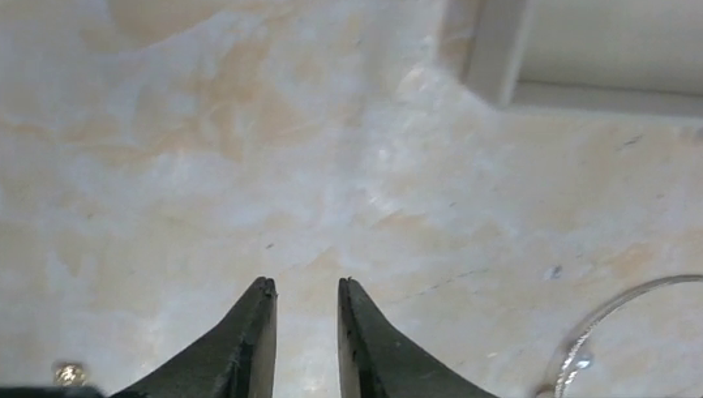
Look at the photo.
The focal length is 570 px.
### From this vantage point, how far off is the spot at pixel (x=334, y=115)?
0.203 meters

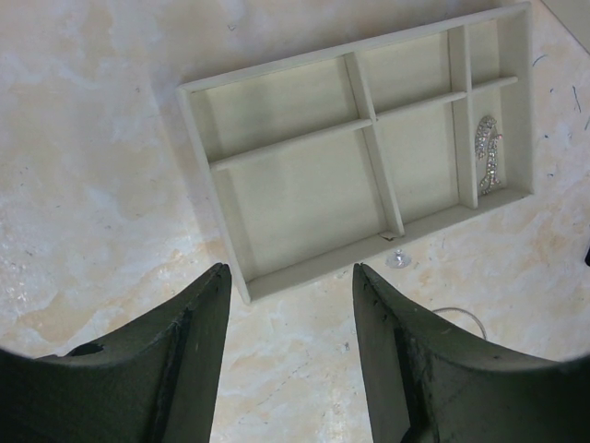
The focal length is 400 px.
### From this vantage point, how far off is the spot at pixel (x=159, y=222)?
0.242 meters

